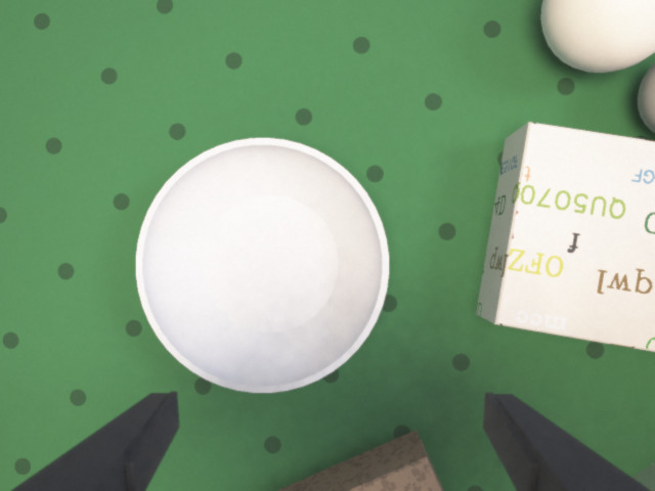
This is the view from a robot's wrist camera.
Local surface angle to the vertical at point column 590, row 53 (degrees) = 13 deg
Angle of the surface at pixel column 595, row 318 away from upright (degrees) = 90 deg
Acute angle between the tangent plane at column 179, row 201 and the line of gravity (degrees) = 34 deg
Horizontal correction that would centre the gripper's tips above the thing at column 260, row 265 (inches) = 2.0 inches
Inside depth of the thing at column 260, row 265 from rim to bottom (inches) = 0.9 inches
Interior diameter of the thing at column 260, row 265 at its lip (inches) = 4.1 inches
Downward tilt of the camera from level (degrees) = 87 deg
